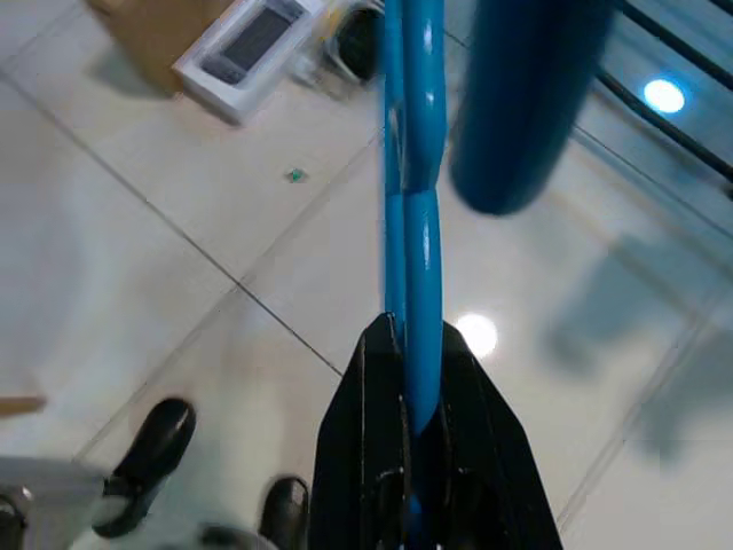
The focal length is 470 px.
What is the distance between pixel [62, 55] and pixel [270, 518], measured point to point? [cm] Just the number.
87

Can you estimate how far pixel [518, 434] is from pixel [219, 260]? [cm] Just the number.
71

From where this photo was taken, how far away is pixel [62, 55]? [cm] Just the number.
84

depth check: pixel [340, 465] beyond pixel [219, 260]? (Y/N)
N.

